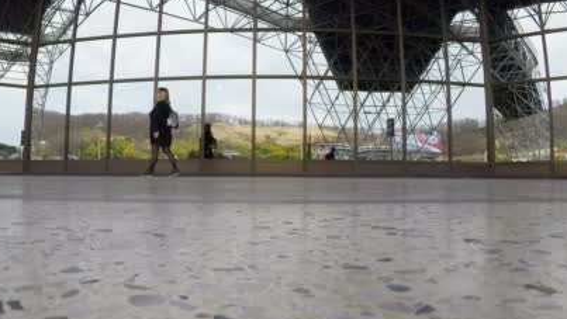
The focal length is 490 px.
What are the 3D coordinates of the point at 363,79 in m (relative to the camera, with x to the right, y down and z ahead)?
(2.44, -2.43, 15.07)

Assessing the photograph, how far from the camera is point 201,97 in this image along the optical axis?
14.3 m

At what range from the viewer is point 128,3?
1508cm

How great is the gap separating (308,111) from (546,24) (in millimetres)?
7713

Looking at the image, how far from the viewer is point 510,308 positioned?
0.42m

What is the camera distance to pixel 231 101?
14.4m

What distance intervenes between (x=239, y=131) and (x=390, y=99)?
4.75 m

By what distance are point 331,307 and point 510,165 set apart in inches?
651

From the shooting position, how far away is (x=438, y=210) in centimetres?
182

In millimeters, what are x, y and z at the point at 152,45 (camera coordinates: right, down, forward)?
(-3913, -3387, 14605)

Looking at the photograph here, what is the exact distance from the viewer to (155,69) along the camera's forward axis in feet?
47.3

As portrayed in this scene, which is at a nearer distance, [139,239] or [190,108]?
[139,239]

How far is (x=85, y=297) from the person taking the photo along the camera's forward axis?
1.48 ft

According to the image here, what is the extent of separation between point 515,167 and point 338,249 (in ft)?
52.9

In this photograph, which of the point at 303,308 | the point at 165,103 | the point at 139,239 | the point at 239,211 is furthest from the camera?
the point at 165,103

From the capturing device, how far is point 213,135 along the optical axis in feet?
47.5

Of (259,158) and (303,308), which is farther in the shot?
(259,158)

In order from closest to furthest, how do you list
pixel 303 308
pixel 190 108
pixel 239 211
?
1. pixel 303 308
2. pixel 239 211
3. pixel 190 108

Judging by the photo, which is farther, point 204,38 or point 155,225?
point 204,38

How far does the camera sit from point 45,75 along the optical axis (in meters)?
15.2

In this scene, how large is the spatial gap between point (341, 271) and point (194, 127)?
14.1 meters

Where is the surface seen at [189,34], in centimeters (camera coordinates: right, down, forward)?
(-280, -370, 1455)

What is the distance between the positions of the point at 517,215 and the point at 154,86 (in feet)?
45.2
